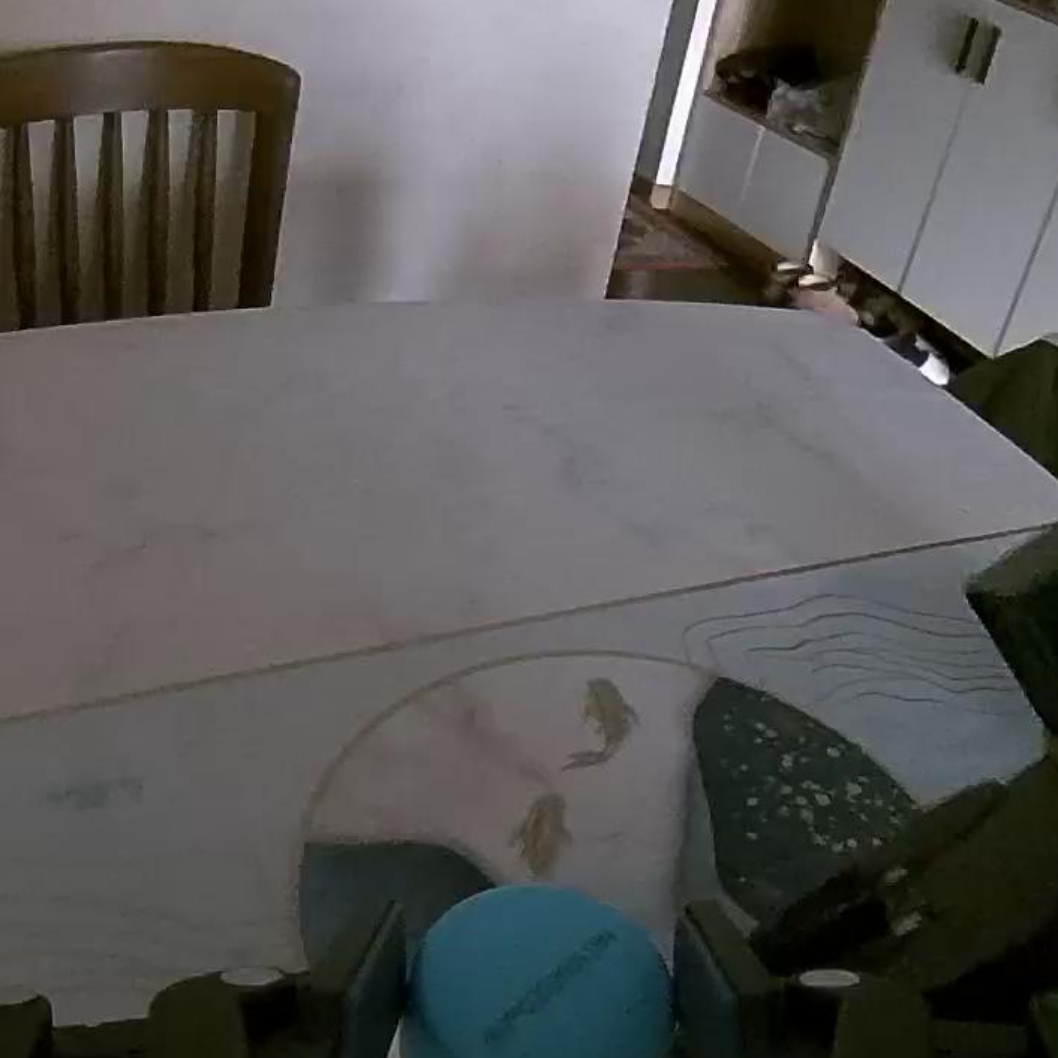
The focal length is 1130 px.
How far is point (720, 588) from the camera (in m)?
0.506
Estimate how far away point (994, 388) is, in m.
0.868
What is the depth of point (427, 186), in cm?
131.7
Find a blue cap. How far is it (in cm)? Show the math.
Pixel: (537, 1028)
Endpoints: (409, 1002), (670, 1042)
Apparent size = √((670 − 409)² + (1042 − 1002)²) = 264 px
Physical size ≈ 3.1 cm
Distance from the camera = focal length × physical size ÷ apparent size = 1130 × 3.1 ÷ 264 = 13.3 cm
